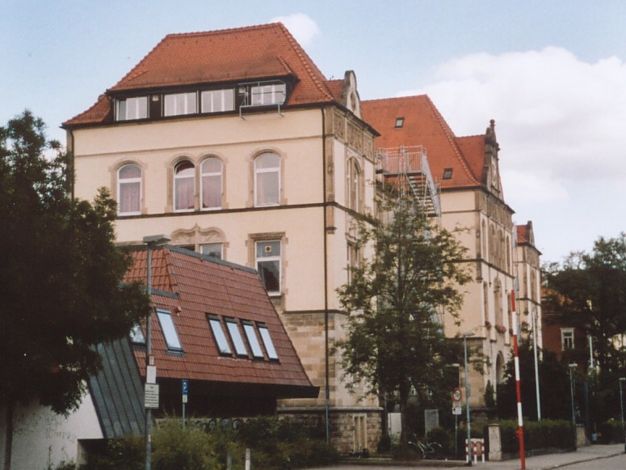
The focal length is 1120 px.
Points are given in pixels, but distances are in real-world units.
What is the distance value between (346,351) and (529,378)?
2783 centimetres

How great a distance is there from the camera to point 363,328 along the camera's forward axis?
4215 cm

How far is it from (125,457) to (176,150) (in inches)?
1008

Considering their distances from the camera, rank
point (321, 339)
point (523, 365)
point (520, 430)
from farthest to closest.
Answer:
1. point (523, 365)
2. point (321, 339)
3. point (520, 430)

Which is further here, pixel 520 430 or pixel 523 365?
pixel 523 365

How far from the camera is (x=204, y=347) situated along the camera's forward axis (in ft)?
107

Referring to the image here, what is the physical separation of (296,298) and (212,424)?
1626 cm

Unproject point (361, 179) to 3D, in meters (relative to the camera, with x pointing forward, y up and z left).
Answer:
(50.99, 2.50, -2.20)

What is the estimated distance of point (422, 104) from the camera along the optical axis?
76071mm

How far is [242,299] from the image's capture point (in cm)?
3749

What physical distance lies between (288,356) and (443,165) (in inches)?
1440

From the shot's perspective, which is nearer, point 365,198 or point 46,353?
point 46,353

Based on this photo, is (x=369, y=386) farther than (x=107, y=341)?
Yes

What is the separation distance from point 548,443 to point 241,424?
85.7ft

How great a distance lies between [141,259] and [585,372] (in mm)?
51389

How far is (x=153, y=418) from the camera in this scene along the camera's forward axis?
92.9 feet

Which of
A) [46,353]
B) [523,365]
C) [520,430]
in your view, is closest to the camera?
[46,353]

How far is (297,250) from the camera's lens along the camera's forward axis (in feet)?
155

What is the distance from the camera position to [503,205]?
7691cm

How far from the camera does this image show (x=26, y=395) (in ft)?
64.6

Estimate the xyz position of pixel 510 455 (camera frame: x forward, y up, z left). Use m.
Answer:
(47.48, -9.36, -8.40)

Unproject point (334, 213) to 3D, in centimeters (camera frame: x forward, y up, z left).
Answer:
(4715, 92, -88)

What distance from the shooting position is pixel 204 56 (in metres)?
51.4
